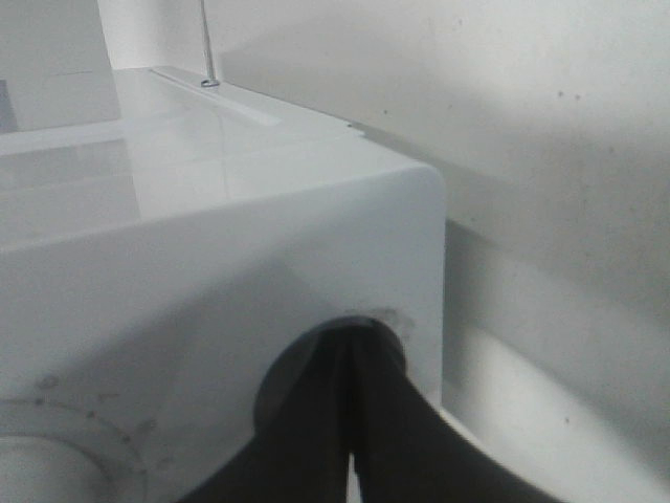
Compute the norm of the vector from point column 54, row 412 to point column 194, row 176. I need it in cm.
approximately 4.7 cm
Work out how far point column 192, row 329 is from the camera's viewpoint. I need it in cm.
approximately 8.7 cm
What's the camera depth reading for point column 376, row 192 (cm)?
approximately 9.8 cm
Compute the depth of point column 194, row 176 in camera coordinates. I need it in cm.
approximately 10.3 cm
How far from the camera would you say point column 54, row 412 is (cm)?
approximately 8.0 cm
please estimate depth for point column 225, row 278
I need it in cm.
approximately 8.7 cm
